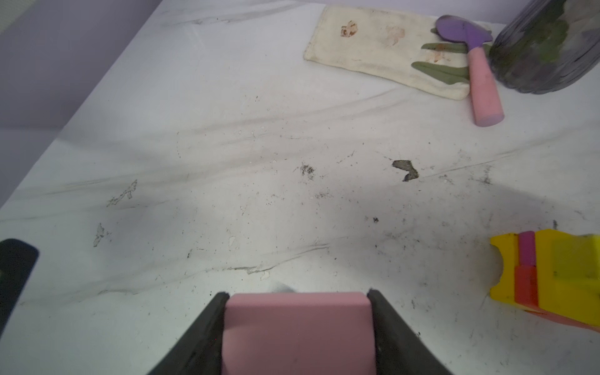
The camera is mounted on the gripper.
Input: How far away from the viewer does the spot at pixel [157, 151] sit? (Unit: m)
Output: 0.309
Input: Report the point-to-point distance between the spot at pixel [294, 228] and the spot at pixel [276, 221]. (Unit: m)
Output: 0.023
Input: Let me know the depth of the pink block. (Unit: m)
(Use "missing" if it's out of view.)
Output: 0.077
